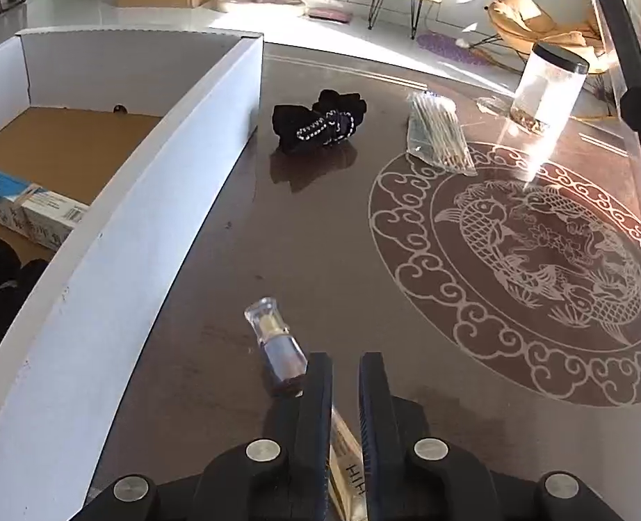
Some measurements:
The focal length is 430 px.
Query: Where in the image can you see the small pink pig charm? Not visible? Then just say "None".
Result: None
